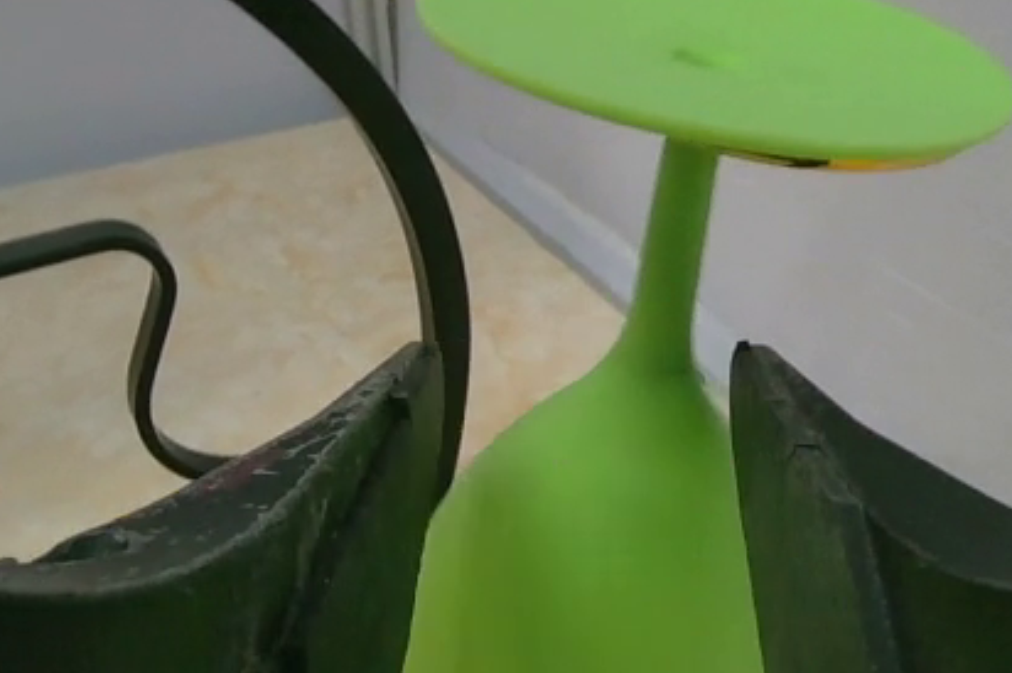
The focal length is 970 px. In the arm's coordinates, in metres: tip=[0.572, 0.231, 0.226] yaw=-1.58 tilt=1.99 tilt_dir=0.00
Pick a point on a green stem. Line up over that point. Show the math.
Green stem: at (657, 335)
Where the gripper would land: (586, 374)
Offset right in the image ≈ 0.010 m
Offset up in the image ≈ -0.007 m, ignoring height (the point only appears above the landing spot because of the viewpoint)
Image right, in the arm's axes = (cos(yaw), sin(yaw)) = (cos(-1.58), sin(-1.58)) = (-0.009, -1.000)
Image up, in the arm's axes = (-sin(yaw), cos(yaw)) = (1.000, -0.009)
Move = offset right × image right + offset up × image up = 0.010 × (-0.009, -1.000) + (-0.007) × (1.000, -0.009) = (-0.007, -0.010) m
New position = tip + move = (0.572, 0.231) + (-0.007, -0.010) = (0.565, 0.221) m
Length of the move = √((-0.007)² + (-0.010)²) = 0.012 m
Lined up before the move (within 0.02 m)? 0.012 < 0.02, so yes
